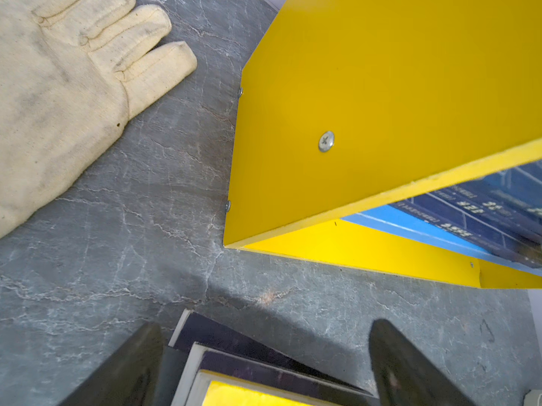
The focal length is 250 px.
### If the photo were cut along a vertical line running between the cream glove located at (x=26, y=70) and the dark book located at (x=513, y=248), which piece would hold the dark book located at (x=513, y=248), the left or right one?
Right.

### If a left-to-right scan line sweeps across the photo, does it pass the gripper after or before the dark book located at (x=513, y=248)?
Before.

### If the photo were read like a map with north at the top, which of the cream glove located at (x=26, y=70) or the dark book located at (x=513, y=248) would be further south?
The dark book.

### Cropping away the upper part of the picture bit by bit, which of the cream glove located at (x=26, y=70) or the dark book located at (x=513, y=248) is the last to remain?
The dark book.

